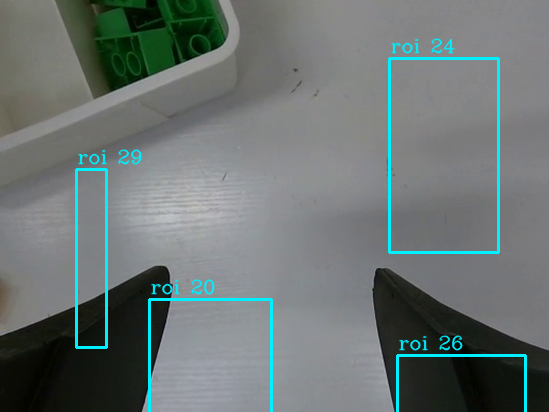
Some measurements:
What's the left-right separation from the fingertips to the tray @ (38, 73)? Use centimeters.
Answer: 17.1 cm left or so.
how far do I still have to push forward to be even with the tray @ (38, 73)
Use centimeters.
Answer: About 18.6 cm.
